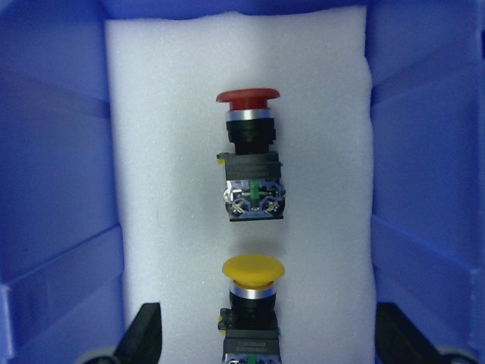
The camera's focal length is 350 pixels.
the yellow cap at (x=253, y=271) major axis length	3.7 centimeters
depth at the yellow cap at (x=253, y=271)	21.1 centimeters
